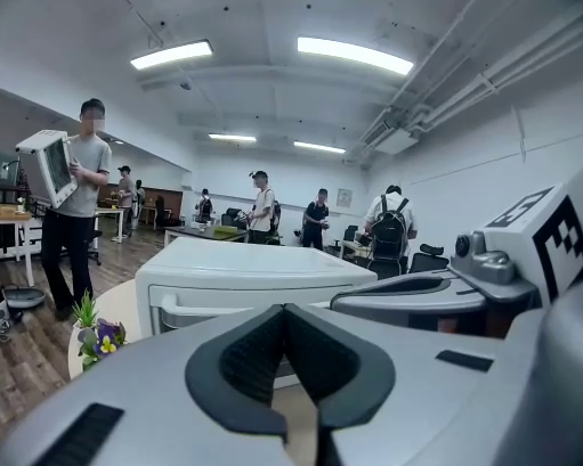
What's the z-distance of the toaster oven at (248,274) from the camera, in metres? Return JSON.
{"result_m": 0.242}
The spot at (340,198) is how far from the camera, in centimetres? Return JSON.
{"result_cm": 497.9}
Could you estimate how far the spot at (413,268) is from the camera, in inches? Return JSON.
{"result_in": 84.4}
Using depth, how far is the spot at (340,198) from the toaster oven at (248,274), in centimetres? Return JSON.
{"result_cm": 509.1}
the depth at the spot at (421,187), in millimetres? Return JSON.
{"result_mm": 2953}
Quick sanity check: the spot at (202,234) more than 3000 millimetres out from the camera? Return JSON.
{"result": false}
